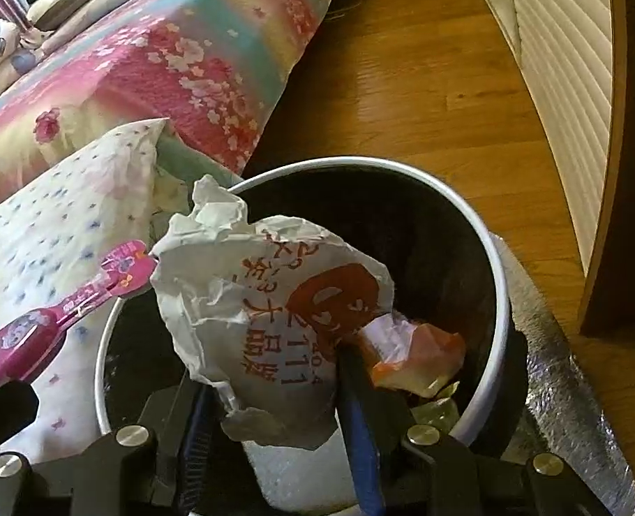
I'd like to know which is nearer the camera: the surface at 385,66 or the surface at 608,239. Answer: The surface at 608,239.
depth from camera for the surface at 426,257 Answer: 23.9 centimeters.
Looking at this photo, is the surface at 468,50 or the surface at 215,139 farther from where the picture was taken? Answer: The surface at 468,50.
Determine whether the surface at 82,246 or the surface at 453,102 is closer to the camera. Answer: The surface at 82,246.
